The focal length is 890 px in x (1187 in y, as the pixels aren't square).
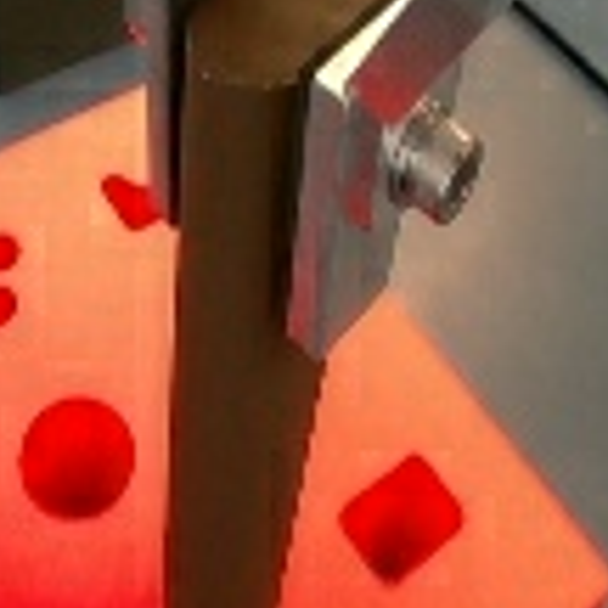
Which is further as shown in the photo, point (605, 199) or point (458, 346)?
point (605, 199)

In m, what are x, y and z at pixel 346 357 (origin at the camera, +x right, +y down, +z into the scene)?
(0.014, 0.014, 0.305)

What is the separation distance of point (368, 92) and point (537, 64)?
421 mm

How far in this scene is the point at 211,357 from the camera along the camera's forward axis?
15.0cm

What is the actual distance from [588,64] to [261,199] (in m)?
0.419

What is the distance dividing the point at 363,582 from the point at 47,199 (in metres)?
0.158

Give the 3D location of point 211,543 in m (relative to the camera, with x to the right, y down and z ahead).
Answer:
(-0.019, 0.037, 0.178)

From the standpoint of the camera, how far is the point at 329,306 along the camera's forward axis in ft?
0.428

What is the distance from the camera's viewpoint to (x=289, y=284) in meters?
0.144

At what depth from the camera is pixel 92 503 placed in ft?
0.974

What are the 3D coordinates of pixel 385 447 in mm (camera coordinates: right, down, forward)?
(26, 35, 286)

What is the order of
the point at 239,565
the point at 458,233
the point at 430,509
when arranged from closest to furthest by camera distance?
the point at 239,565, the point at 430,509, the point at 458,233

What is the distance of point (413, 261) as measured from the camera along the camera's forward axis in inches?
16.15

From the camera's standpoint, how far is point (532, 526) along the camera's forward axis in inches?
10.97

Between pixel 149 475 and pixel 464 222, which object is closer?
pixel 149 475

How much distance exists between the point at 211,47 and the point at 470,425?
19.3 centimetres

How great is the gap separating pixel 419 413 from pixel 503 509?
3.6cm

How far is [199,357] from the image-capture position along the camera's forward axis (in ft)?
0.496

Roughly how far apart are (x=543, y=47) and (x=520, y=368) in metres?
0.191

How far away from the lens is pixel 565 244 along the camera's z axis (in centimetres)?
43.2

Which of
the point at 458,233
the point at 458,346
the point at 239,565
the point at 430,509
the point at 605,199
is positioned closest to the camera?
the point at 239,565

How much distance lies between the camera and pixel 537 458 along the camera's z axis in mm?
359

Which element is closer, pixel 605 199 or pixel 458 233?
pixel 458 233
